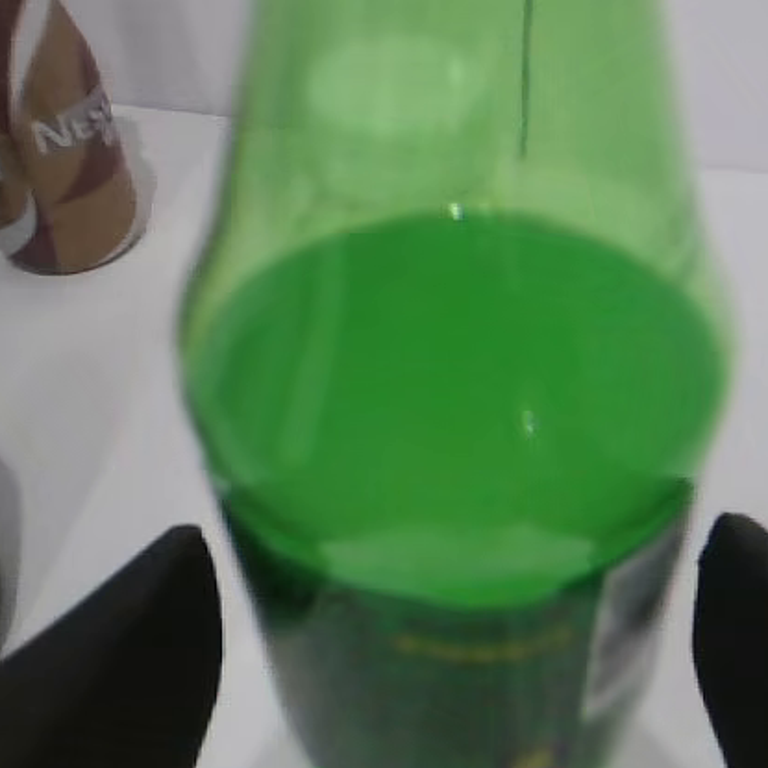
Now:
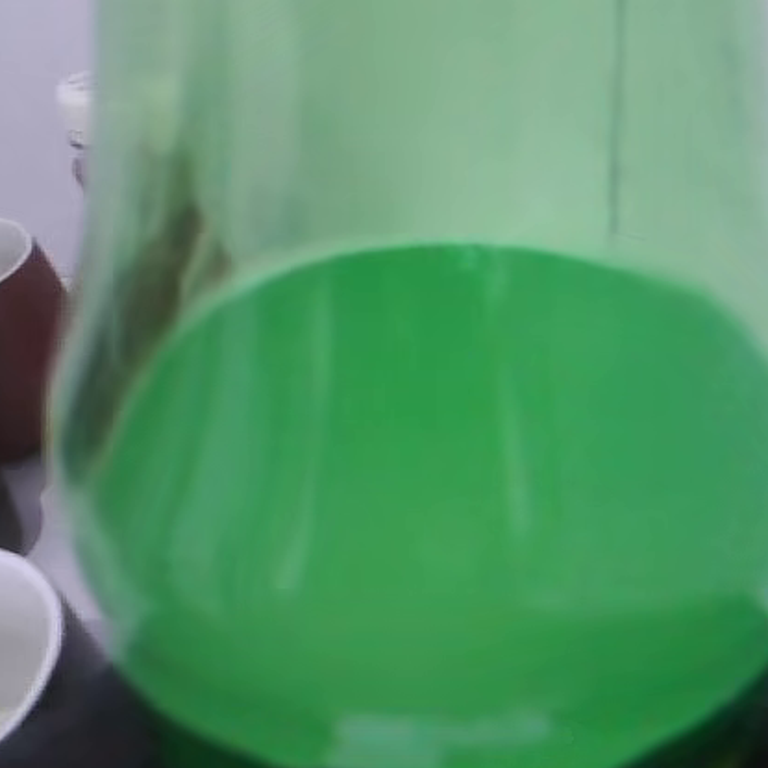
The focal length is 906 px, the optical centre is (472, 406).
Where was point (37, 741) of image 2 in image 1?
on the gripper
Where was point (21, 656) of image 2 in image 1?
out of view
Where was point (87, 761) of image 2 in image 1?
on the gripper
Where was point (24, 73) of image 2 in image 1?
out of view
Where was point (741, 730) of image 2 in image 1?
on the gripper
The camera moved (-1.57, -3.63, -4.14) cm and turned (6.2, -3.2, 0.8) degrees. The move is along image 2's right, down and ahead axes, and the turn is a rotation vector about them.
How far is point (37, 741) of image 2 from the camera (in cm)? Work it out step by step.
In image 1: it moves with the camera, so can't triangulate
Depth ≈ 7.3 cm
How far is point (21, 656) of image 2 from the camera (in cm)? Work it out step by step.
In image 1: out of view, so can't triangulate
Depth ≈ 24.8 cm
